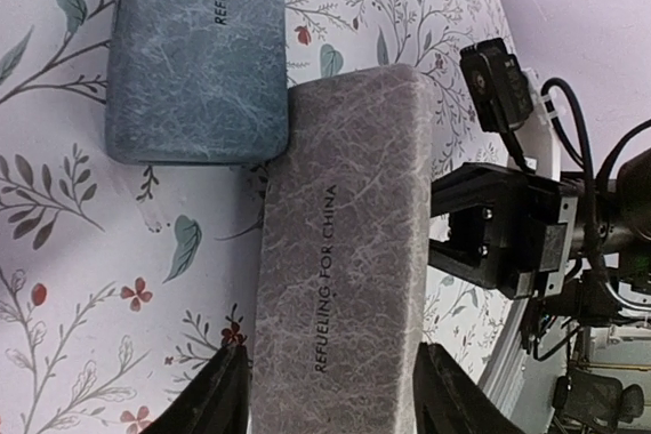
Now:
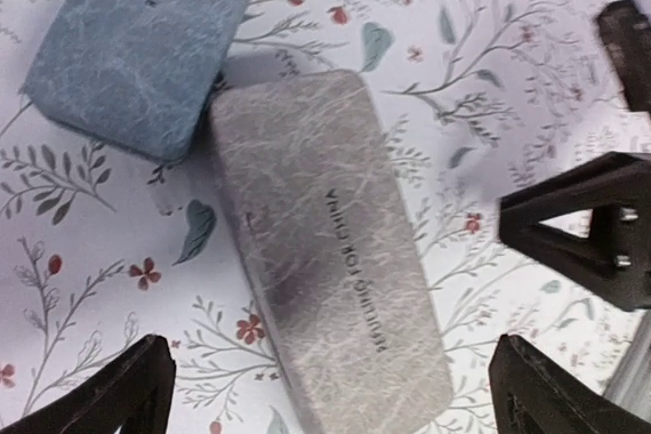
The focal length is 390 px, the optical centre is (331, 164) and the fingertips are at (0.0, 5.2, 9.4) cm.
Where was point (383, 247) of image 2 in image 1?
[361, 266]
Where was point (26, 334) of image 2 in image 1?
[12, 376]
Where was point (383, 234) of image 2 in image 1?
[366, 252]
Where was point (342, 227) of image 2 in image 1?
[329, 226]
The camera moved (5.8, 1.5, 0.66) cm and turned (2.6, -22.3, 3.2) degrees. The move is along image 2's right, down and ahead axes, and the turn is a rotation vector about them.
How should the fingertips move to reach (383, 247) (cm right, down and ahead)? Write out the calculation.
In image 1: (361, 266)
Lens distortion: small
Corrected for the turn = (361, 266) rotated by (-2.6, 22.3, -3.2) degrees = (536, 292)
Disparity in x = 536 - 383 = 153 px
Pixels from centre = 536 - 331 = 205 px
Depth = (focal length * move right - pixels from centre * move ahead) / disparity = (390 * 5.8 - 205 * 0.66) / 153 = (2262 - 135.3) / 153 = 2126.7 / 153 = 13.9 cm
Right of the camera = (x - centre x) * depth / focal length = (383 - 331) * 13.9 / 390 = 1.9 cm
Down from the camera = (y - centre y) * depth / focal length = (247 - 164) * 13.9 / 390 = 3.0 cm
Offset = (right, down, depth) - fingertips = (1.9, 3.0, 13.9) - (0.0, 5.2, 9.4) = (1.9, -2.2, 4.5) cm
Between the fingers? no
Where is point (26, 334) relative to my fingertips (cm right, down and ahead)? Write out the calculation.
In image 1: (12, 376)
Lens distortion: too large to triangulate
Estimated depth ≈ 11.4 cm
Right of the camera ≈ -12.3 cm
Down from the camera ≈ 6.9 cm
Offset = (right, down, depth) - fingertips = (-12.3, 6.9, 11.4) - (0.0, 5.2, 9.4) = (-12.3, 1.7, 2.0) cm
Between the fingers? no
